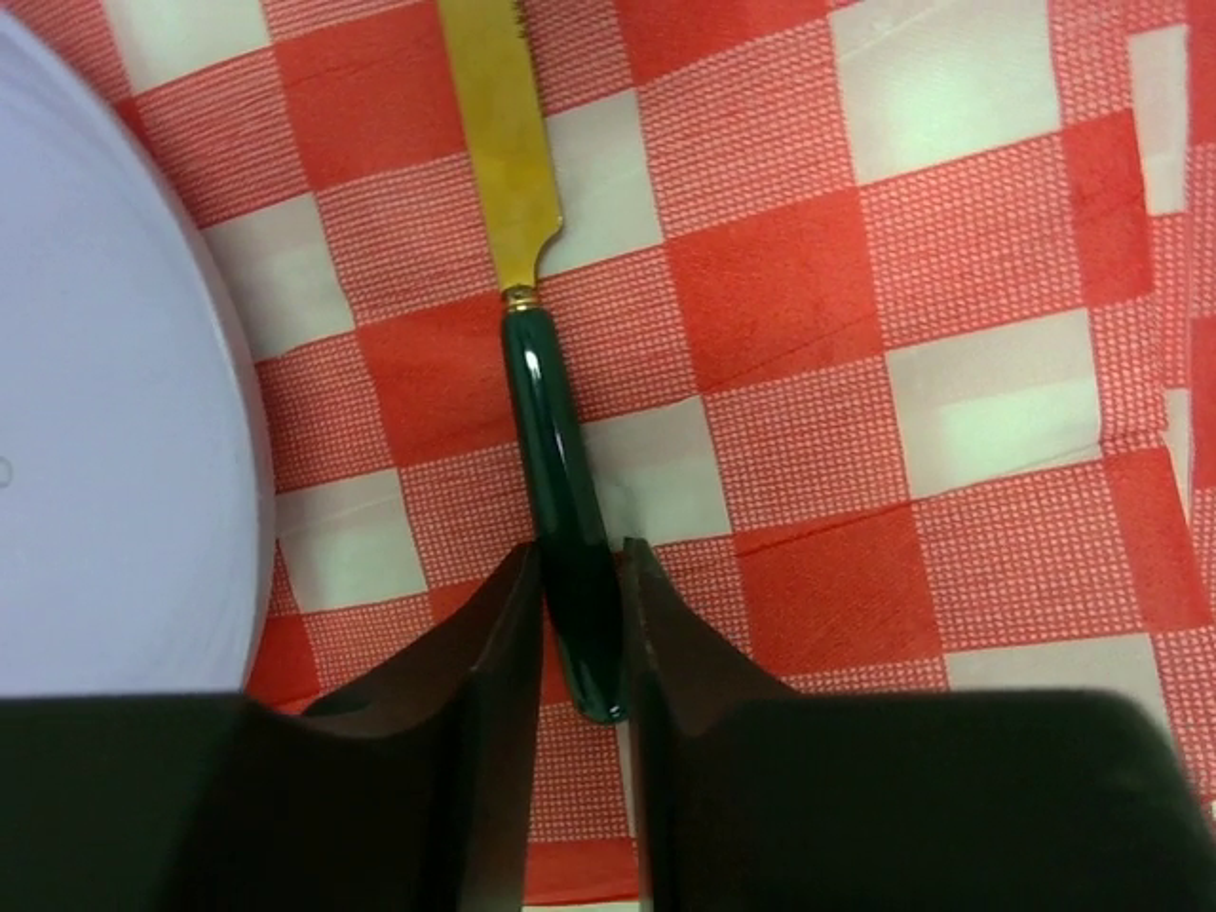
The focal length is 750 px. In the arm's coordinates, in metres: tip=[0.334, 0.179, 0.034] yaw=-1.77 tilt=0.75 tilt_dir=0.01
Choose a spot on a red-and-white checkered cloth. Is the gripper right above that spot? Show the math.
Red-and-white checkered cloth: at (876, 293)
Where the gripper would land: (585, 558)
Offset right in the picture ≈ 0.053 m
Offset up in the picture ≈ 0.050 m
Picture right, in the arm's axes = (cos(yaw), sin(yaw)) = (cos(-1.77), sin(-1.77)) = (-0.198, -0.980)
Picture up, in the arm's axes = (-sin(yaw), cos(yaw)) = (0.980, -0.198)
Move = offset right × picture right + offset up × picture up = 0.053 × (-0.198, -0.980) + 0.050 × (0.980, -0.198) = (0.039, -0.062) m
Goal = tip + move = (0.334, 0.179) + (0.039, -0.062) = (0.373, 0.117) m
Distance to move = √(0.039² + (-0.062)²) = 0.073 m
Lined up (within 0.02 m)? 0.073 ≥ 0.02, so no
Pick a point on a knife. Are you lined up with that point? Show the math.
Knife: at (483, 29)
Where the gripper would land: (585, 558)
Offset right in the picture ≈ -0.014 m
Offset up in the picture ≈ 0.096 m
Picture right, in the arm's axes = (cos(yaw), sin(yaw)) = (cos(-1.77), sin(-1.77)) = (-0.198, -0.980)
Picture up, in the arm's axes = (-sin(yaw), cos(yaw)) = (0.980, -0.198)
Move = offset right × picture right + offset up × picture up = -0.014 × (-0.198, -0.980) + 0.096 × (0.980, -0.198) = (0.097, -0.005) m
Goal = tip + move = (0.334, 0.179) + (0.097, -0.005) = (0.431, 0.174) m
Distance to move = √(0.097² + (-0.005)²) = 0.097 m
Lined up (within 0.02 m)? 0.097 ≥ 0.02, so no
